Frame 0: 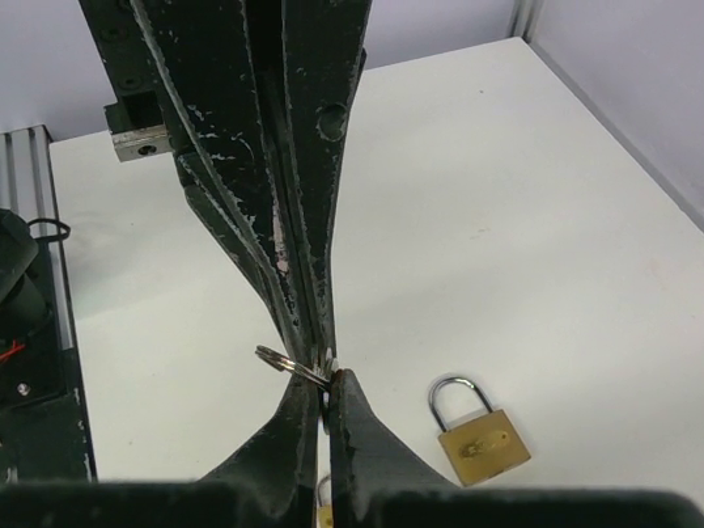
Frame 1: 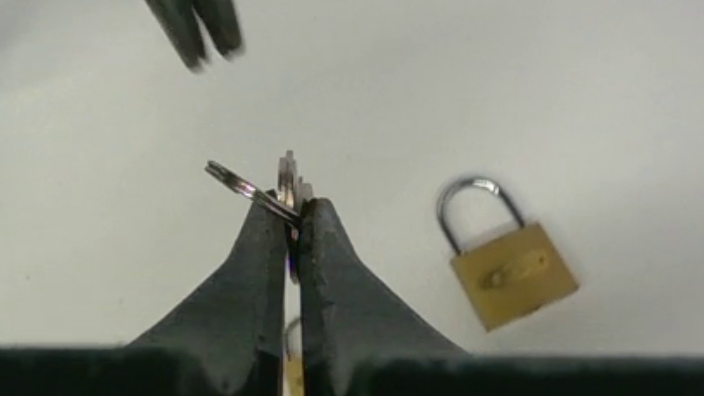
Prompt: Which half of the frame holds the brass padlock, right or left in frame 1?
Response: Right.

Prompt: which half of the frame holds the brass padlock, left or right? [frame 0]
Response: Right.

